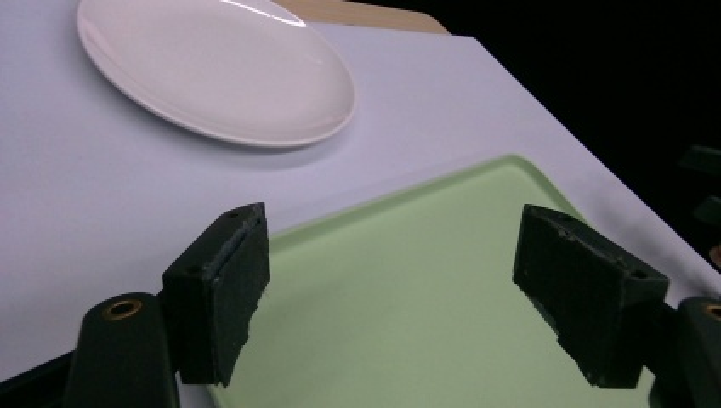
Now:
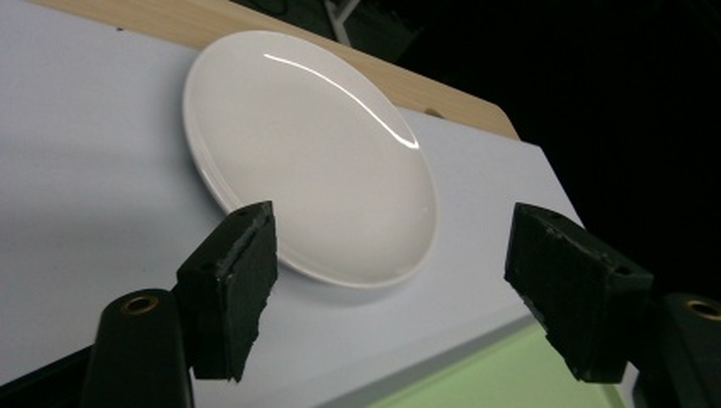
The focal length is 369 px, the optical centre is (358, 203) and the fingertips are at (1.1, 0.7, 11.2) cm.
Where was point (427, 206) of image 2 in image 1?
[342, 81]
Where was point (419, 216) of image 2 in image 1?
[335, 89]
